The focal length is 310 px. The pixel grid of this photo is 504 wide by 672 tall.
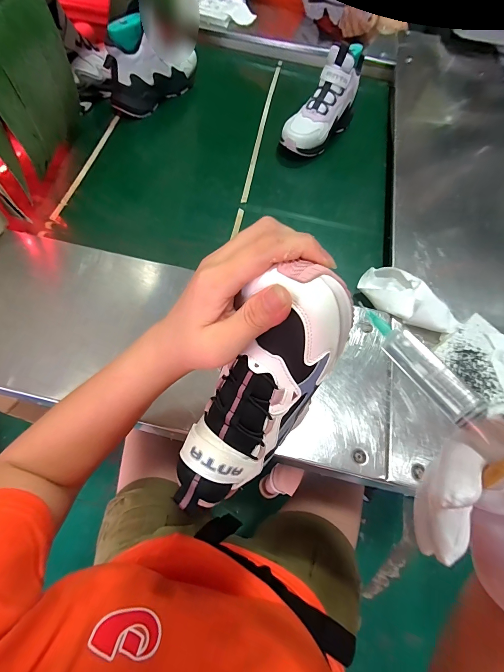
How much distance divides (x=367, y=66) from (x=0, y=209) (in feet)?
3.13

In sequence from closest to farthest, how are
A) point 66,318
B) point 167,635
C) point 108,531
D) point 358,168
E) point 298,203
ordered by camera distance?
point 167,635 → point 66,318 → point 108,531 → point 298,203 → point 358,168

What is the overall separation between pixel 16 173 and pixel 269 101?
592 mm

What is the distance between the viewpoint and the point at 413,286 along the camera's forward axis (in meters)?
0.47

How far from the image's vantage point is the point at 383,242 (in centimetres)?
58.0

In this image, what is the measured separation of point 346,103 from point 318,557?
842 millimetres

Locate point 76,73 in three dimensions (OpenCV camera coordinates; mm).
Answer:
(-359, -537, 640)

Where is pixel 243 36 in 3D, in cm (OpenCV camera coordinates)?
(-2.3, -82.4, 86.3)

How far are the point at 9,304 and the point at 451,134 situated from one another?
1154mm

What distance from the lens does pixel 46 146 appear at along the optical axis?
531 millimetres

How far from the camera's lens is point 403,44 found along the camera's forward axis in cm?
91.5

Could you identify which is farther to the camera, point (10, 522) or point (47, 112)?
point (47, 112)

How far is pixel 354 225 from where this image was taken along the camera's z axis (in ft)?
1.97

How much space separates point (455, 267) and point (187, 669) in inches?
24.06

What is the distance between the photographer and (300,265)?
18.5 cm

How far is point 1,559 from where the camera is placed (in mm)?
199

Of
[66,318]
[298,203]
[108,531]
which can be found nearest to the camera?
[66,318]

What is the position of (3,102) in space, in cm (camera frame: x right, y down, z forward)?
(-34.7, -32.5, 43.6)

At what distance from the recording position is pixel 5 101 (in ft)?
1.44

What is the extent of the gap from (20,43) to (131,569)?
680 mm

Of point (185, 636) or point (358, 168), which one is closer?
point (185, 636)

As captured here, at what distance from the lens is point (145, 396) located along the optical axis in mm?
245

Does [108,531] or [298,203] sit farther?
[298,203]
